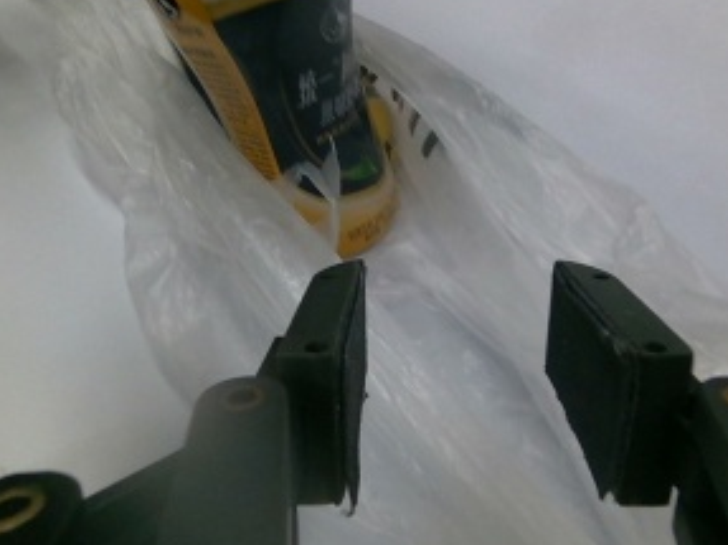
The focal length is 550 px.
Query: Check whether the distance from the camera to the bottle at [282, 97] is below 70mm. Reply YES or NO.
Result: NO
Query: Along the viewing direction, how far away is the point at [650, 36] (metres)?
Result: ~0.281m
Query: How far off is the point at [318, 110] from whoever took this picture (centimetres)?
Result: ~17.2cm
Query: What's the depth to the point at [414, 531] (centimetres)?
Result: ~17.0cm
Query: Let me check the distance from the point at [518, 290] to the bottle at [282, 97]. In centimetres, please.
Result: ~11.0cm
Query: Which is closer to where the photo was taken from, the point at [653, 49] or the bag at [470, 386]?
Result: the bag at [470, 386]
